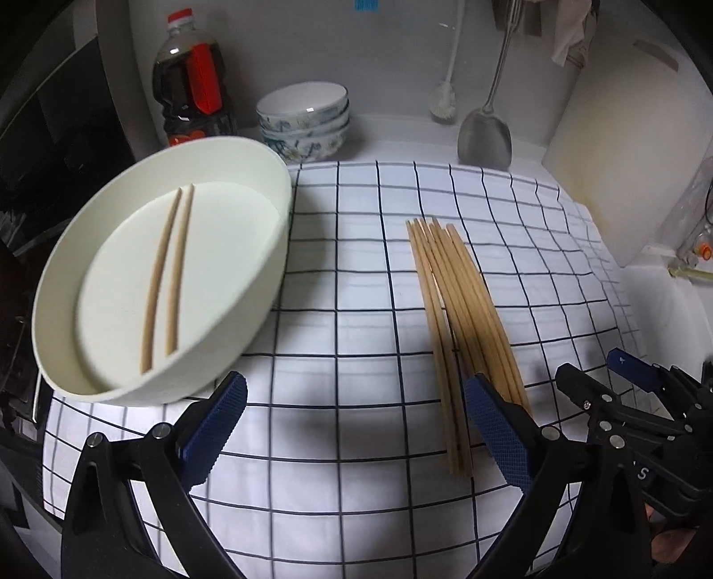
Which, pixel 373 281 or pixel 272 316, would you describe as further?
pixel 373 281

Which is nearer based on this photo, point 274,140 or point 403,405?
point 403,405

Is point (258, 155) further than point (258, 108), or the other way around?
point (258, 108)

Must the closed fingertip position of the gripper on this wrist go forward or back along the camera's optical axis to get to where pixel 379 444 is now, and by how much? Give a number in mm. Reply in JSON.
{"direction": "forward", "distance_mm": 37}

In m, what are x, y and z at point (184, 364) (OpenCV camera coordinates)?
(-0.089, 0.035, 0.120)

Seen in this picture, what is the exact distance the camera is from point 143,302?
7.44 inches

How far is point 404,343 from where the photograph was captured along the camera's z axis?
0.209 metres

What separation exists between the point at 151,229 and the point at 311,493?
30.0cm

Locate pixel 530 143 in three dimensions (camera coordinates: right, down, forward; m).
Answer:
(0.336, -0.298, 0.386)

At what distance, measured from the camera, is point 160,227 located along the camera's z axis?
237mm

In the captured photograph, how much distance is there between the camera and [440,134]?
38.1 centimetres

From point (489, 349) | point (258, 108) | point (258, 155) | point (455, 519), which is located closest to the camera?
point (455, 519)

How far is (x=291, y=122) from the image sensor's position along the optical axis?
252mm

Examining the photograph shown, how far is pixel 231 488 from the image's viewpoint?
5.50 inches

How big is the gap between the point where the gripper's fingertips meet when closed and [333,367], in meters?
0.070

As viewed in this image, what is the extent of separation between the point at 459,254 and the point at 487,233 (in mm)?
61

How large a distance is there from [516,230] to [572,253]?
0.092 metres

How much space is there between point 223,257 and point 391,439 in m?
0.198

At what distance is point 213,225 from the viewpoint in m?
0.238

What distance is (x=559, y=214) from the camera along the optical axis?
11.99 inches

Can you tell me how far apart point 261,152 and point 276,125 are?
72 millimetres

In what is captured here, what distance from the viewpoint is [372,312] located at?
22.3 centimetres

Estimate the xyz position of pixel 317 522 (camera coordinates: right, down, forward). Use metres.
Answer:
(-0.025, 0.147, 0.133)

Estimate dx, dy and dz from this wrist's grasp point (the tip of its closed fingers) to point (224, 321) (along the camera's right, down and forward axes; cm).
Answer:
(-6.8, -2.2, 0.1)

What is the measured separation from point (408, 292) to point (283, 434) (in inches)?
5.99

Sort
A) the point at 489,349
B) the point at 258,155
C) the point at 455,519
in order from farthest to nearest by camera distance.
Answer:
the point at 258,155 → the point at 489,349 → the point at 455,519

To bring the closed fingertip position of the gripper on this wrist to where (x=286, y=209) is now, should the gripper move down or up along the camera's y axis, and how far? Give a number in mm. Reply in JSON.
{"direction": "up", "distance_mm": 91}
